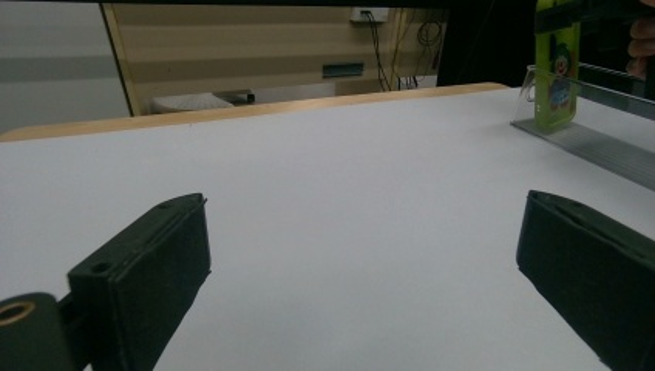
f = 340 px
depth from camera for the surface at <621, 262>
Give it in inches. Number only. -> 2.5
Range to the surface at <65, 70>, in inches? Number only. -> 44.4
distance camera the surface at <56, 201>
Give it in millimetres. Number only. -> 252
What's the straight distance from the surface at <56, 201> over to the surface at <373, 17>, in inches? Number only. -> 58.3
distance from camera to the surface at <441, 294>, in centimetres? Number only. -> 19.6
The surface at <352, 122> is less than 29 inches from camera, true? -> Yep
